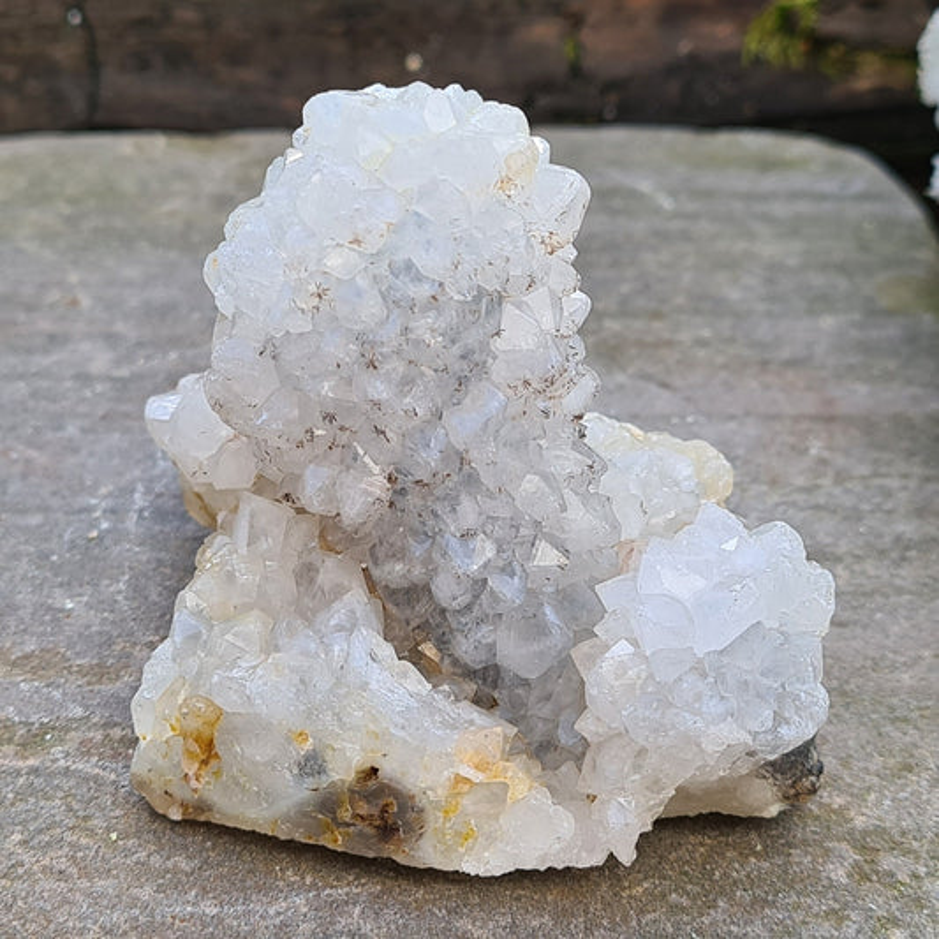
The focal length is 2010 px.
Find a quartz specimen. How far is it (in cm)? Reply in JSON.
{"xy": [455, 532], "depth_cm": 27.6}
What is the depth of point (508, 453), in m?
0.275
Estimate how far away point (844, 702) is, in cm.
31.3
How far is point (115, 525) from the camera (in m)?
0.342
